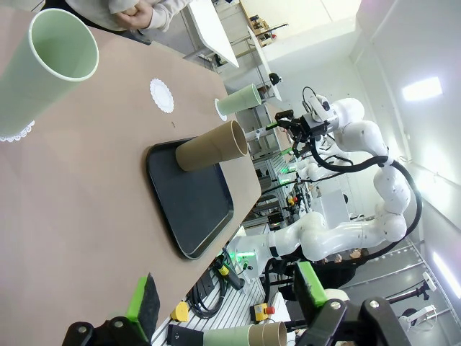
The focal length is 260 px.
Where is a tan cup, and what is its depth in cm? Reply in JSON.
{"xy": [221, 144], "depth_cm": 55.2}
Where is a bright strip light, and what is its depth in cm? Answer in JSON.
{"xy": [428, 88], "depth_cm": 235.1}
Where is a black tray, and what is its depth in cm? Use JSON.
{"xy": [194, 198], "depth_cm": 64.1}
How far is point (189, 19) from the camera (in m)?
1.189
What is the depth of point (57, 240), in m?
0.282
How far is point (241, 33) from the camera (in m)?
4.066
